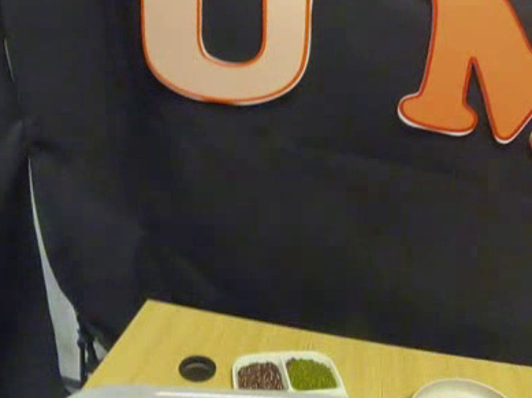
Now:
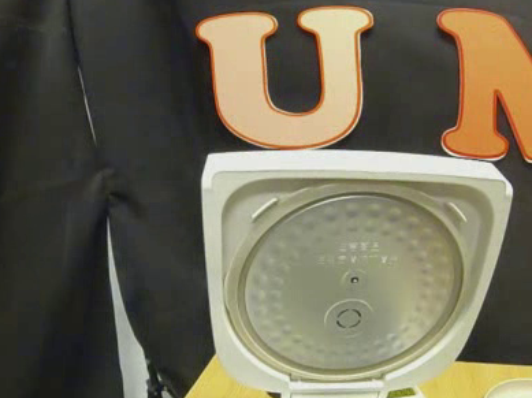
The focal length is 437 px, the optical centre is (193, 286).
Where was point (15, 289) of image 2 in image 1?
out of view
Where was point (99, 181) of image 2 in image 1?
[18, 131]
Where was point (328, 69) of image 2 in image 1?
[273, 16]
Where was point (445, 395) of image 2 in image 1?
[369, 388]
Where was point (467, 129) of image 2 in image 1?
[430, 97]
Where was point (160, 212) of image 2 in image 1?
[86, 160]
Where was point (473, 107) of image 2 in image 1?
[442, 73]
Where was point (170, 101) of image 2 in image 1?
[99, 45]
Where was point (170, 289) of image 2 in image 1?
[95, 243]
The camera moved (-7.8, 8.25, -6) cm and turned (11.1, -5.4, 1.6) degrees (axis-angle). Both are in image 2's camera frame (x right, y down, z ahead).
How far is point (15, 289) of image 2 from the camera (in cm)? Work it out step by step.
In image 1: out of view, so can't triangulate
Depth: about 78.9 cm
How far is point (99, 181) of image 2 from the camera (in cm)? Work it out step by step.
In image 1: (18, 131)
Lens distortion: too large to triangulate
Depth: about 101.4 cm
